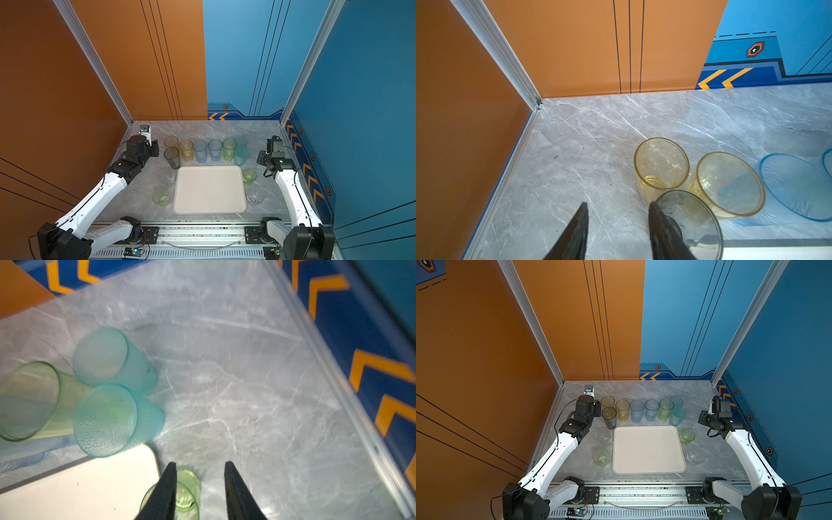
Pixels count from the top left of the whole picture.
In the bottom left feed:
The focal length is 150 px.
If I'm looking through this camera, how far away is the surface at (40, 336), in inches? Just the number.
14.4
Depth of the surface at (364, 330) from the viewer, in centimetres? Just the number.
24.6
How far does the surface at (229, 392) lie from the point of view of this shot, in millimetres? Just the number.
276
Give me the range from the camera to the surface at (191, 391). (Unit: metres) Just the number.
0.285
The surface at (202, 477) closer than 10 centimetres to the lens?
Nope
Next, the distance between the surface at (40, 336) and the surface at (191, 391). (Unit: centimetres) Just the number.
41.4
